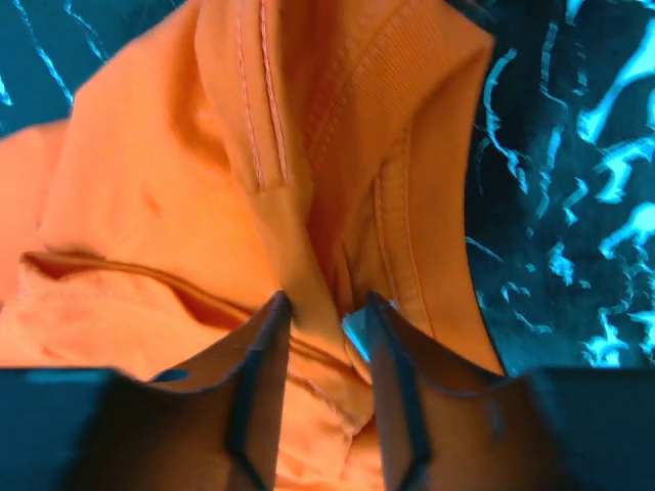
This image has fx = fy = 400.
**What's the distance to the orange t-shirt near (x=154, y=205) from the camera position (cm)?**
about 13.7 centimetres

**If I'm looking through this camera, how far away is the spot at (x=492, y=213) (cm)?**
about 12.8 centimetres

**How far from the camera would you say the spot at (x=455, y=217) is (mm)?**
about 126 millimetres

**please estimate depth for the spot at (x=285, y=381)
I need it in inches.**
about 5.4 inches

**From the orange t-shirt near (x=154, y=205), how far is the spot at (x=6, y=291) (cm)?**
about 9.7 centimetres

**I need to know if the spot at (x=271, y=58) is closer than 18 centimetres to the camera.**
yes

